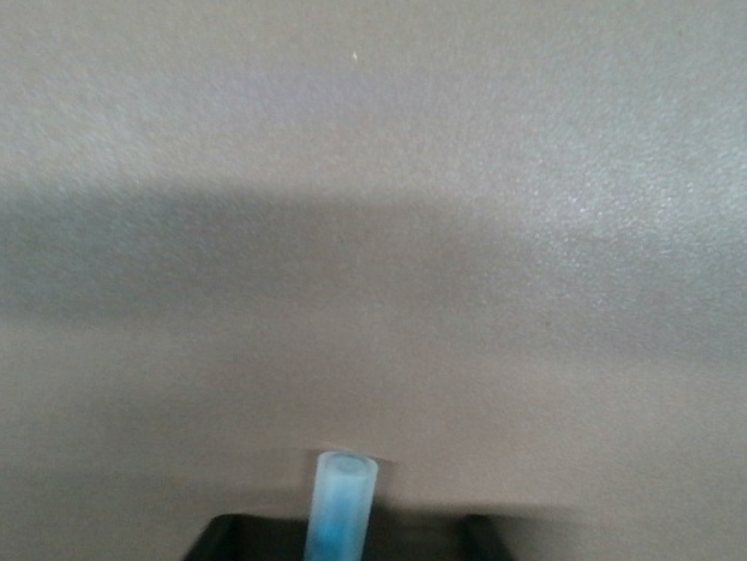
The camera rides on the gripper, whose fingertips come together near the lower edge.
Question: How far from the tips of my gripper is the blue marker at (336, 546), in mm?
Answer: 24 millimeters.

